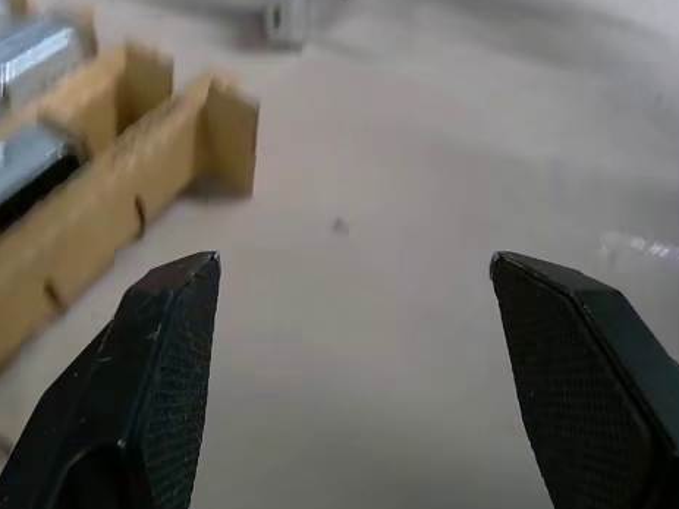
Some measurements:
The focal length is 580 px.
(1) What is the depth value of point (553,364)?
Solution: around 82 mm
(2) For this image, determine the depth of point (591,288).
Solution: around 80 mm
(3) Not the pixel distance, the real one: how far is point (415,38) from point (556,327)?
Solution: around 274 mm
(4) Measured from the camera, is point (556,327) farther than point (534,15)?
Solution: no
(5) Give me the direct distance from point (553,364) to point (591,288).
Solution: around 12 mm
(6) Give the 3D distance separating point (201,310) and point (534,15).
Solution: around 336 mm
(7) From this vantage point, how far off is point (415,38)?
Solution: around 321 mm
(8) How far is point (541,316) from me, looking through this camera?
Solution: around 85 mm
